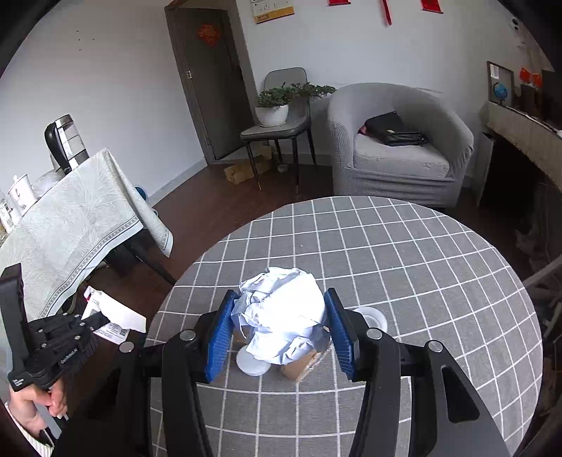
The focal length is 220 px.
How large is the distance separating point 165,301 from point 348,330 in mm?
247

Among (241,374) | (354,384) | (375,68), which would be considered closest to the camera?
(354,384)

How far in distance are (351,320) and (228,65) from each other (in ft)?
9.540

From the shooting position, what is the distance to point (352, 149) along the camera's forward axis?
0.872 m

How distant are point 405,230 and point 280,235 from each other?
177mm

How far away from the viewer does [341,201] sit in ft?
1.107

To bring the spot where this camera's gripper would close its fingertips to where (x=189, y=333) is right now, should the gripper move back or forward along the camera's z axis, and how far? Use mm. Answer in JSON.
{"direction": "back", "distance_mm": 50}

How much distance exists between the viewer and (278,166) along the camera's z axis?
1.736m

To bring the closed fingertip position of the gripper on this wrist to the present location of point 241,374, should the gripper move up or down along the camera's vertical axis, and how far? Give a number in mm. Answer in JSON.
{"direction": "down", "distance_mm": 89}

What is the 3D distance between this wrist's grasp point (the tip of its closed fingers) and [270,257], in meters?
0.145

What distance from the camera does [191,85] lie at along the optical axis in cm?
172.3

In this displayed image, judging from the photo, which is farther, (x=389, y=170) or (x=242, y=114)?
(x=242, y=114)

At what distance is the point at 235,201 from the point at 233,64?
78.05 inches

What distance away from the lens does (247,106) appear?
2.449 m

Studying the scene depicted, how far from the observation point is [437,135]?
792mm

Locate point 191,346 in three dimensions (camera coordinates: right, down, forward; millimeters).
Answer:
(-35, 43, 73)

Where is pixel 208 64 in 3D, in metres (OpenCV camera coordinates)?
(-0.812, -1.939, 1.754)

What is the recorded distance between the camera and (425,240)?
24.2cm

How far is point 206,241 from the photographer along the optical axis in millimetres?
1203

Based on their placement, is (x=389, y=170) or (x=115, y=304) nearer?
(x=115, y=304)

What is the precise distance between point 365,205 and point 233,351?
0.276 m

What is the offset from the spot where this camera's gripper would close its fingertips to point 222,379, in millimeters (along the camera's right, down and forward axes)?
(-55, 95, 34)

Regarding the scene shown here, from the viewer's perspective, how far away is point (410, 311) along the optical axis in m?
0.179

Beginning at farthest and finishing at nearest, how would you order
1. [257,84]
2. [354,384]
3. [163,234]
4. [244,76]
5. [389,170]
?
[244,76] → [257,84] → [389,170] → [163,234] → [354,384]

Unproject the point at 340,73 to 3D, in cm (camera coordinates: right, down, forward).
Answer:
(40.2, -109.8, 110.8)

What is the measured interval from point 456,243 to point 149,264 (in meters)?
0.929
